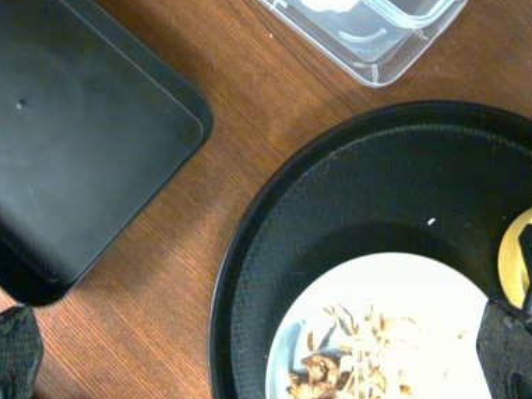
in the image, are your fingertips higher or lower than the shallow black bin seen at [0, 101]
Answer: lower
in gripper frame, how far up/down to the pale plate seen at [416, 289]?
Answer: 16.4 cm down
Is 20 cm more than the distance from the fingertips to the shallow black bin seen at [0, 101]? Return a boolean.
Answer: false
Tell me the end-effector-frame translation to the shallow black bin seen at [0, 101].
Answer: 20.4 cm left, 3.6 cm down, 26.5 cm forward
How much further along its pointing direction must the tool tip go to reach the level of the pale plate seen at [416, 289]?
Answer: 19.9 cm
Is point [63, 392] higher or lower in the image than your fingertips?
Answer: lower
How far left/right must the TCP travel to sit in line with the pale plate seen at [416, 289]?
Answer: 11.7 cm right
